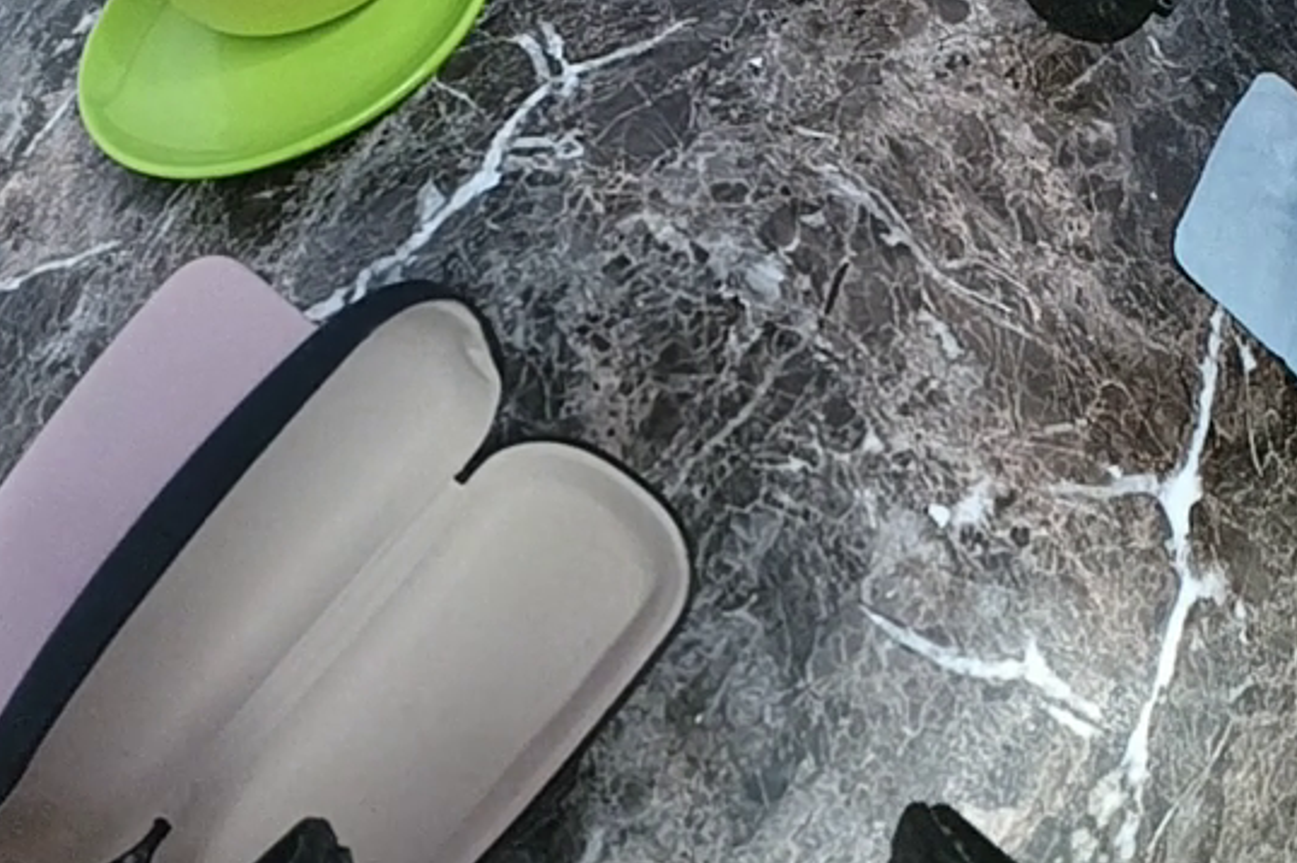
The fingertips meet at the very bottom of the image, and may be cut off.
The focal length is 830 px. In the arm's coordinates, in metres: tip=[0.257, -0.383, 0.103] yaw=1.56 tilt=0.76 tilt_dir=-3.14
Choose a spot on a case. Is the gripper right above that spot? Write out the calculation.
Case: at (365, 618)
Where the gripper would land: (630, 791)
Gap right in the picture ≈ -0.057 m
Gap up in the picture ≈ 0.038 m
Picture right, in the arm's axes = (cos(yaw), sin(yaw)) = (cos(1.56), sin(1.56)) = (0.011, 1.000)
Picture up, in the arm's axes = (-sin(yaw), cos(yaw)) = (-1.000, 0.011)
Move = gap right × picture right + gap up × picture up = -0.057 × (0.011, 1.000) + 0.038 × (-1.000, 0.011) = (-0.039, -0.057) m
Target = tip + move = (0.257, -0.383) + (-0.039, -0.057) = (0.218, -0.440) m
Length of the move = √((-0.039)² + (-0.057)²) = 0.069 m
Lined up (within 0.02 m)? 0.069 ≥ 0.02, so no
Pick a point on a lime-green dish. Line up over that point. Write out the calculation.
Lime-green dish: at (182, 100)
Where the gripper would land: (630, 791)
Gap right in the picture ≈ -0.144 m
Gap up in the picture ≈ 0.200 m
Picture right, in the arm's axes = (cos(yaw), sin(yaw)) = (cos(1.56), sin(1.56)) = (0.011, 1.000)
Picture up, in the arm's axes = (-sin(yaw), cos(yaw)) = (-1.000, 0.011)
Move = gap right × picture right + gap up × picture up = -0.144 × (0.011, 1.000) + 0.200 × (-1.000, 0.011) = (-0.202, -0.142) m
Target = tip + move = (0.257, -0.383) + (-0.202, -0.142) = (0.055, -0.525) m
Length of the move = √((-0.202)² + (-0.142)²) = 0.247 m
Already lined up (within 0.02 m)? 0.247 ≥ 0.02, so no
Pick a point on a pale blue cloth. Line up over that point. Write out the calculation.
Pale blue cloth: at (1286, 237)
Where the gripper would land: (630, 791)
Gap right in the picture ≈ 0.231 m
Gap up in the picture ≈ 0.151 m
Picture right, in the arm's axes = (cos(yaw), sin(yaw)) = (cos(1.56), sin(1.56)) = (0.011, 1.000)
Picture up, in the arm's axes = (-sin(yaw), cos(yaw)) = (-1.000, 0.011)
Move = gap right × picture right + gap up × picture up = 0.231 × (0.011, 1.000) + 0.151 × (-1.000, 0.011) = (-0.148, 0.233) m
Target = tip + move = (0.257, -0.383) + (-0.148, 0.233) = (0.109, -0.150) m
Length of the move = √((-0.148)² + 0.233²) = 0.276 m
Already lined up (within 0.02 m)? 0.276 ≥ 0.02, so no
